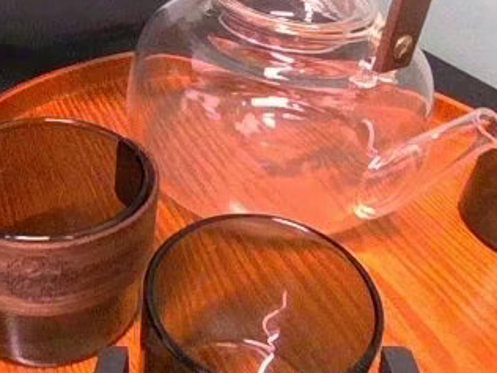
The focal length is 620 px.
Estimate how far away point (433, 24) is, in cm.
49.4
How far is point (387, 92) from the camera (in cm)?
24.7
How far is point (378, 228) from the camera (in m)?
0.294
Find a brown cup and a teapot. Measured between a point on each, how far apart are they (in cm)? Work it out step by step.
Brown cup: at (43, 200), depth: about 24.1 cm
Teapot: at (280, 98), depth: about 24.1 cm
Offset across the image: about 10.1 cm
Depth offset = 24.1 - 24.1 = 0.0 cm
Straight-line distance = sqrt(offset across the image^2 + depth offset^2) = sqrt(10.1^2 + 0.0^2) = 10.1 cm
